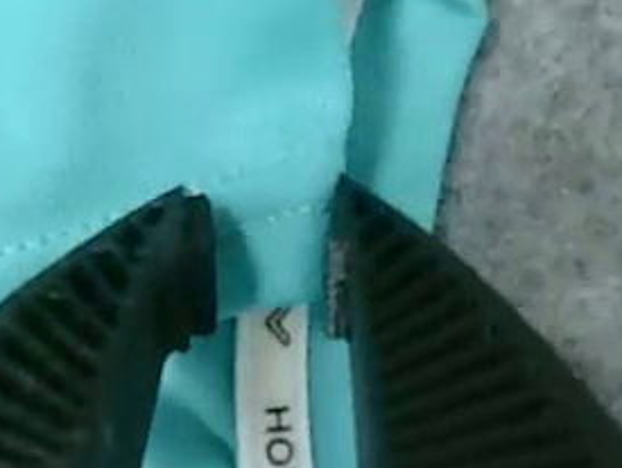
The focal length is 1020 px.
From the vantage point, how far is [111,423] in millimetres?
102

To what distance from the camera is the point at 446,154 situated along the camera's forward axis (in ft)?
0.441

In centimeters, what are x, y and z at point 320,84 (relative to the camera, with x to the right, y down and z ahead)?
(0.1, -1.9, 12.9)

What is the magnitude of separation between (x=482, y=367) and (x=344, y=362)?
0.035 meters

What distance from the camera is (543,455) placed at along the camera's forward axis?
0.094 meters

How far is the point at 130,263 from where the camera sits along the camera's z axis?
11.7cm

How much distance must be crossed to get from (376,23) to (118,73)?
0.112ft

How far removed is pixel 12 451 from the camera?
92mm

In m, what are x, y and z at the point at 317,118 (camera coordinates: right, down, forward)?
(0.001, -0.015, 0.130)

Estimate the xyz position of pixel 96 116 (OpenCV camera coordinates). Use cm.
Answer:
(-2.8, -1.5, 12.9)

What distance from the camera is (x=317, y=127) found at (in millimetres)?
130

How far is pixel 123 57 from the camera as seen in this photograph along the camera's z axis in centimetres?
12.8

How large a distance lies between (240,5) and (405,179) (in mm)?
31

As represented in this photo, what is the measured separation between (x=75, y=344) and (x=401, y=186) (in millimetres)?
50

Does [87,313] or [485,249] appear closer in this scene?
[87,313]

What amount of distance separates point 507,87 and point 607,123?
0.53 inches

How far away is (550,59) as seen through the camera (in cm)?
13.4

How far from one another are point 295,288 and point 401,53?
1.31 inches

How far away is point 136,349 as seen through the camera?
110mm
